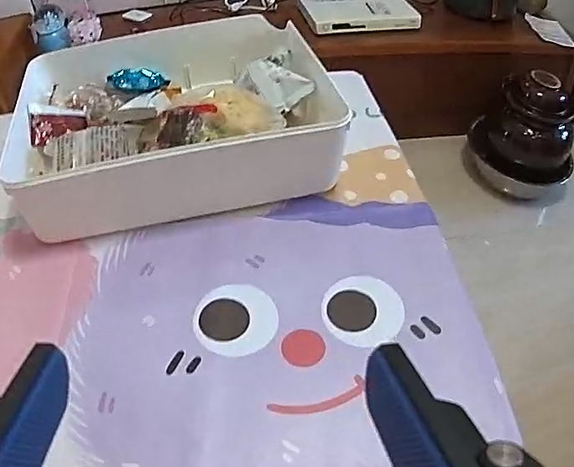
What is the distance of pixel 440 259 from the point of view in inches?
17.30

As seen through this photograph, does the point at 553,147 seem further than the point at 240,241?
Yes

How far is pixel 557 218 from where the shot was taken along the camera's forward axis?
1403 mm

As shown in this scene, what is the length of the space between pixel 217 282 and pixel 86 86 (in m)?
0.318

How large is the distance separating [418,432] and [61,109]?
0.538 metres

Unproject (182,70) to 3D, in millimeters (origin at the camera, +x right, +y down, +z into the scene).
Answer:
(-126, -202, 603)

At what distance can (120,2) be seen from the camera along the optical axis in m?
1.511

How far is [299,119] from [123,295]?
0.859 ft

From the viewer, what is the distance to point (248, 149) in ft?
1.377

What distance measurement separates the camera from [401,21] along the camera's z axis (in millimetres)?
1371

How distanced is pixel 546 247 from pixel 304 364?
3.937ft

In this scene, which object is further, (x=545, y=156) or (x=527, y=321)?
(x=545, y=156)

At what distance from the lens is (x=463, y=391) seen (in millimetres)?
353

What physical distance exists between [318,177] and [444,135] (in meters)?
1.306

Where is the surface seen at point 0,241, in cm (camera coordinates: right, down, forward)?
(-28.3, 1.0, 45.4)

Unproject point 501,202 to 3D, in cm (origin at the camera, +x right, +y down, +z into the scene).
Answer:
(64.7, -8.6, 144.7)

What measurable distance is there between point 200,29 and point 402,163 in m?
0.285

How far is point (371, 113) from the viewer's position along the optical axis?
0.586m

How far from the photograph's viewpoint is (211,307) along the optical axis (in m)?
0.408

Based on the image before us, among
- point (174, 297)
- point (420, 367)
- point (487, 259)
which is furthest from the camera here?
point (487, 259)

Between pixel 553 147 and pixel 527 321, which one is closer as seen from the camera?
pixel 527 321

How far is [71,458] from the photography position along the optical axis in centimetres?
31.6

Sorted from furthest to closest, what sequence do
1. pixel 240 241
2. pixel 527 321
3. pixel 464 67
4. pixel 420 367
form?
1. pixel 464 67
2. pixel 527 321
3. pixel 240 241
4. pixel 420 367
